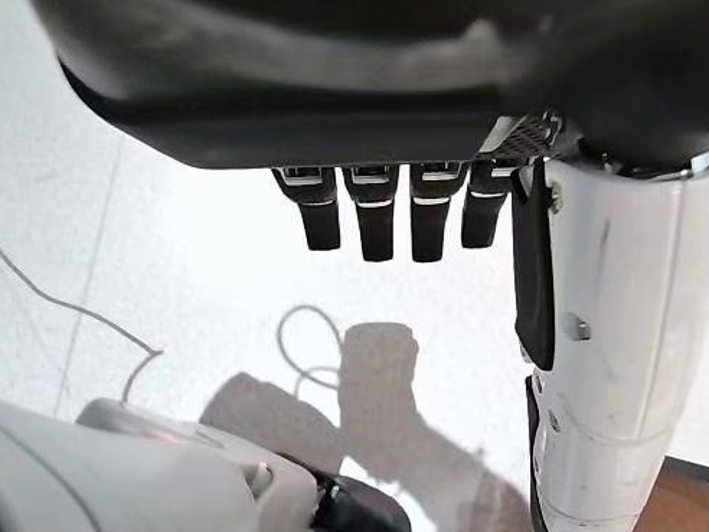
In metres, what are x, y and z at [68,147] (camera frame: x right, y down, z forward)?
(-0.392, -0.162, 0.697)

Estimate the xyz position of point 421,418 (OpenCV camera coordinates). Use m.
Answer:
(0.082, 0.184, 0.548)

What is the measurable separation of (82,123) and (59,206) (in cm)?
13.4

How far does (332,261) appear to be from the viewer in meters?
0.628

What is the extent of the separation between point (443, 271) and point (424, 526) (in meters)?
0.313

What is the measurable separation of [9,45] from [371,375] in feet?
2.409

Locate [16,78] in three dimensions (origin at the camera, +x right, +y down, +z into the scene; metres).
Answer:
(-0.487, -0.270, 0.743)

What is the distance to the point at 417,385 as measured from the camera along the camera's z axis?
1.850 feet

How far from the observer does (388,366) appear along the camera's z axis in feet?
1.879

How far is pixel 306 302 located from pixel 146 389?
21.0 cm

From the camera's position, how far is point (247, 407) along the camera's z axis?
21.81 inches

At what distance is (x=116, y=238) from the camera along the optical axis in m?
0.642

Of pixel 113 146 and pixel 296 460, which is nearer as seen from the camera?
pixel 296 460

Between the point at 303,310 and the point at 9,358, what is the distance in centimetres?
34.5

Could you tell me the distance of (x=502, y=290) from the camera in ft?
2.035

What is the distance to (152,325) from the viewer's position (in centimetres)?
59.5

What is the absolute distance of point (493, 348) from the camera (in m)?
0.586

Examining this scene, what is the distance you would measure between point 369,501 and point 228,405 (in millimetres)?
198

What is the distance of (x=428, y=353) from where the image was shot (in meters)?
0.580
